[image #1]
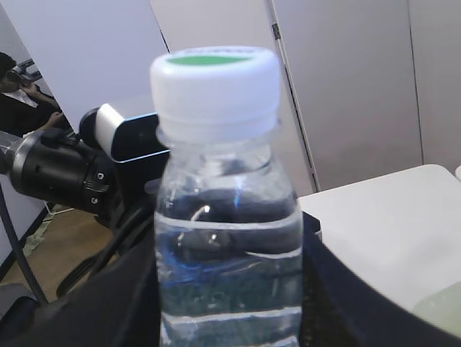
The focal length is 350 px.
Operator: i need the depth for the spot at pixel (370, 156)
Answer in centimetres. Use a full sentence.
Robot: The spot at pixel (370, 156) is at a depth of 130.9 centimetres.
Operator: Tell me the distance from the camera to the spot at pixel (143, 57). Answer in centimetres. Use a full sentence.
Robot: The range from the camera to the spot at pixel (143, 57) is 116.8 centimetres.
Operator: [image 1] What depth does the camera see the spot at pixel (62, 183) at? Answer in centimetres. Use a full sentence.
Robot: From the lens, the spot at pixel (62, 183) is about 33.4 centimetres away.
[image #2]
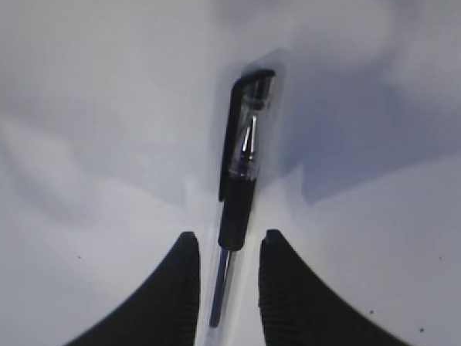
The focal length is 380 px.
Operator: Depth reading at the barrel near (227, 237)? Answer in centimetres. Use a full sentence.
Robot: The barrel near (227, 237) appears at a camera distance of 14.3 centimetres.
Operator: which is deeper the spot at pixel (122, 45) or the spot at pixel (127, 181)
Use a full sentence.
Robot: In this photo, of the spot at pixel (122, 45) and the spot at pixel (127, 181), the more distant one is the spot at pixel (127, 181).
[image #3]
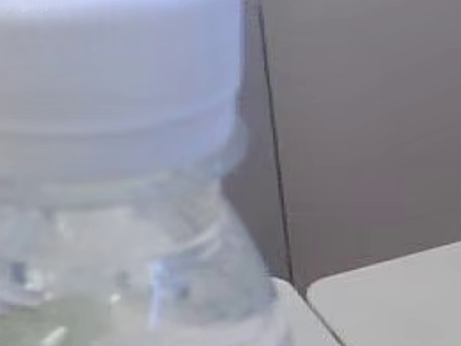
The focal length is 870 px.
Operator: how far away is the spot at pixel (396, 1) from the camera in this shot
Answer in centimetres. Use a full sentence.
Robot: The spot at pixel (396, 1) is at a depth of 135.6 centimetres.
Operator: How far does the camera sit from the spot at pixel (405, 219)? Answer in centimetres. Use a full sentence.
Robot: The spot at pixel (405, 219) is at a depth of 150.6 centimetres.
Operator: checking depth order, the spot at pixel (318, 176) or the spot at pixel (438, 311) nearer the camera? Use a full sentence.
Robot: Checking the spot at pixel (318, 176) against the spot at pixel (438, 311), the one with less depth is the spot at pixel (438, 311).
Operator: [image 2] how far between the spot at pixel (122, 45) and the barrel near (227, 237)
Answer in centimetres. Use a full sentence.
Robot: The segment joining the spot at pixel (122, 45) and the barrel near (227, 237) has a length of 7.7 centimetres.
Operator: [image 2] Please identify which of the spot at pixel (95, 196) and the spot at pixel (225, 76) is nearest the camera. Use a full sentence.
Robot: Measured from the camera, the closer of the spot at pixel (95, 196) and the spot at pixel (225, 76) is the spot at pixel (225, 76).
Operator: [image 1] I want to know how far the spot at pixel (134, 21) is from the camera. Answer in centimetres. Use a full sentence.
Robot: Along the camera's viewing axis, the spot at pixel (134, 21) is 112.4 centimetres out.
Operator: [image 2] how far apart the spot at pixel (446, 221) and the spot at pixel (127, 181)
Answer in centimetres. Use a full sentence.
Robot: Measured point to point, the spot at pixel (446, 221) and the spot at pixel (127, 181) are 11.8 centimetres apart.
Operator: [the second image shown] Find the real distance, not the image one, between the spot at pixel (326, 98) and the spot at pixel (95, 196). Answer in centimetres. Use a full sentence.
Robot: The vector from the spot at pixel (326, 98) to the spot at pixel (95, 196) has a length of 10.0 centimetres.
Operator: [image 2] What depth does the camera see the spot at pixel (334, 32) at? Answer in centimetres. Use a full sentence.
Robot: The spot at pixel (334, 32) is at a depth of 11.2 centimetres.
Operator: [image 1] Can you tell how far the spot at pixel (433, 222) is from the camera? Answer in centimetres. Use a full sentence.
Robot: The spot at pixel (433, 222) is at a depth of 59.6 centimetres.
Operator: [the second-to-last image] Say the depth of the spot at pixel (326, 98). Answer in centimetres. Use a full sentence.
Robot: Measured from the camera, the spot at pixel (326, 98) is 12.1 centimetres away.
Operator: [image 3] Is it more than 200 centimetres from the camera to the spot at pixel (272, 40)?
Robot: no
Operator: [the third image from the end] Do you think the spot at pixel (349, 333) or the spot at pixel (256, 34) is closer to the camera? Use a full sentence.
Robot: Between the spot at pixel (256, 34) and the spot at pixel (349, 333), the nearer to the camera turns out to be the spot at pixel (349, 333).
